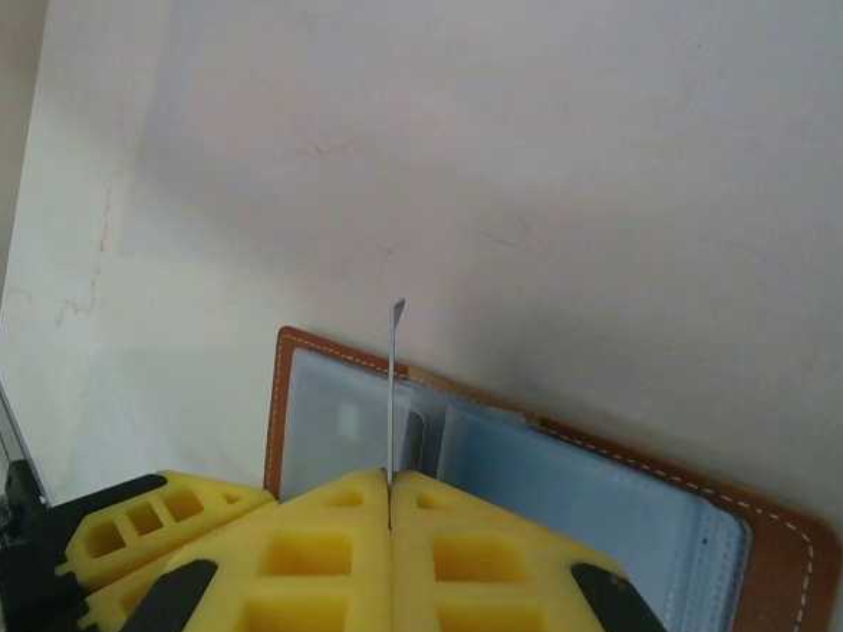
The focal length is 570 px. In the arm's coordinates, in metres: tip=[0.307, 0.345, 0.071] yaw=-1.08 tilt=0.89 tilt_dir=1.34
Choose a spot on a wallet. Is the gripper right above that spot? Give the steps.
Wallet: pixel (724, 562)
Spot straight below the gripper: (546, 453)
Error right in the image ≈ 0.037 m
Error up in the image ≈ -0.016 m
Image right, in the arm's axes = (cos(yaw), sin(yaw)) = (cos(-1.08), sin(-1.08)) = (0.471, -0.882)
Image up, in the arm's axes = (-sin(yaw), cos(yaw)) = (0.882, 0.471)
Move = error right × image right + error up × image up = 0.037 × (0.471, -0.882) + (-0.016) × (0.882, 0.471) = (0.003, -0.040) m
New position = tip + move = (0.307, 0.345) + (0.003, -0.040) = (0.310, 0.305) m
Distance to move = √(0.003² + (-0.040)²) = 0.040 m
Lined up (within 0.02 m)? 0.040 ≥ 0.02, so no
